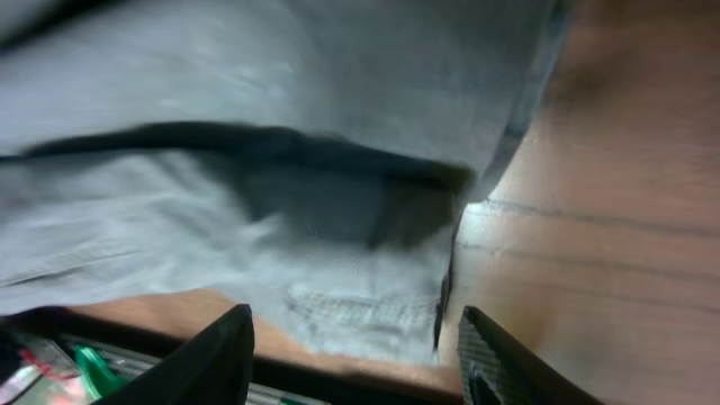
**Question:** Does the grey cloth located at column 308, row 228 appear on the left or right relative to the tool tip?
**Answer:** Left.

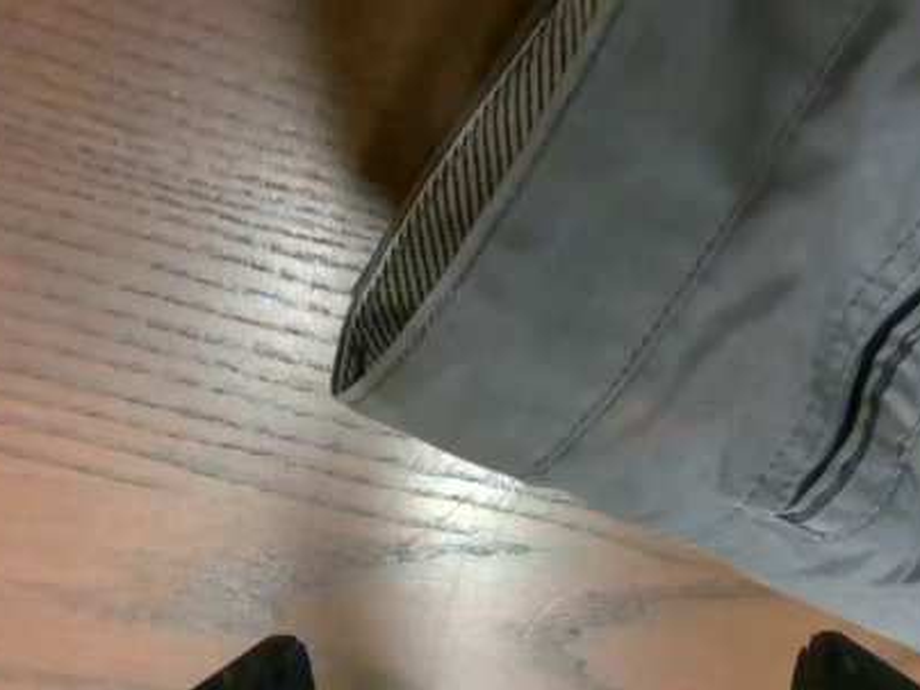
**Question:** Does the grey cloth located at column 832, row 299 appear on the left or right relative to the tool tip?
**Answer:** Right.

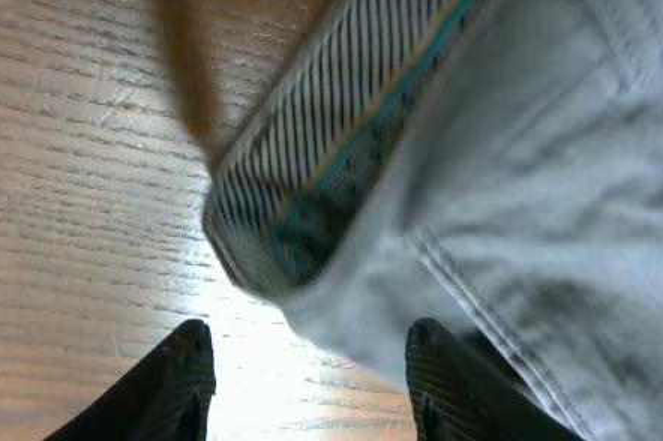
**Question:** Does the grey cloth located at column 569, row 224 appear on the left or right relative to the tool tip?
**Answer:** Right.

